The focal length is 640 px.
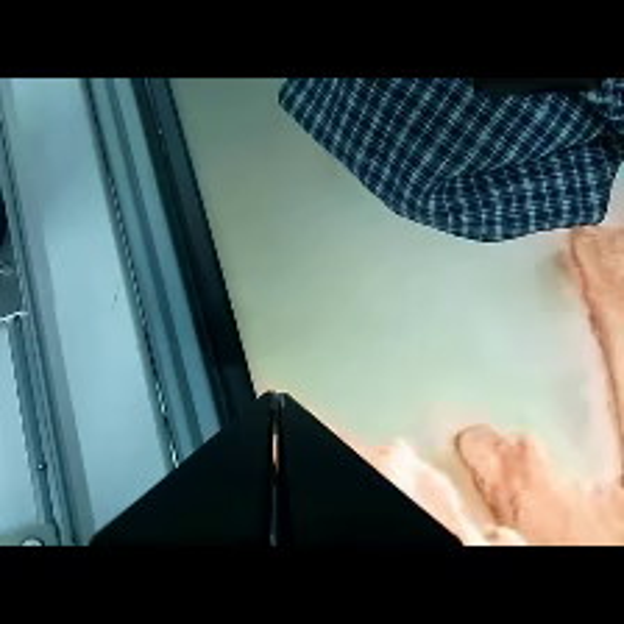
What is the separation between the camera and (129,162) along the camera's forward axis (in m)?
0.530

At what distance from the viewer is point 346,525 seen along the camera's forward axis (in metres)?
0.098

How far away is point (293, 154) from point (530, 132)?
0.569ft

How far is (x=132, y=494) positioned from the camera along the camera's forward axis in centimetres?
46.2

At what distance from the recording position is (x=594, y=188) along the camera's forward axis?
39.4 centimetres

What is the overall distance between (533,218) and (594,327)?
0.254ft

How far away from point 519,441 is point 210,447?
317 mm

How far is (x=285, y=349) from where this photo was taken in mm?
455

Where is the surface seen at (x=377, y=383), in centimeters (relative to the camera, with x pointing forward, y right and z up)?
(42.9, 7.2, -2.5)

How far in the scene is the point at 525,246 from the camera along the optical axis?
42.3cm

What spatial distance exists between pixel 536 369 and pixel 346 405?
0.400ft

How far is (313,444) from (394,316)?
323 millimetres

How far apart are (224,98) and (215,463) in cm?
46.6

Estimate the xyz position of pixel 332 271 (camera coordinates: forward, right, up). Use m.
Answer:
(0.459, 0.045, 0.054)

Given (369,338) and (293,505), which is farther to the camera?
(369,338)

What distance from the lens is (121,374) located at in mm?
488

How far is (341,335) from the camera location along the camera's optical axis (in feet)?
1.461

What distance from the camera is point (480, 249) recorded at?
0.432 meters

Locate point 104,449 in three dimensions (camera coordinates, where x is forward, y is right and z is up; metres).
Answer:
(0.478, -0.124, -0.078)

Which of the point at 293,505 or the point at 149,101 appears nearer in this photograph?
the point at 293,505
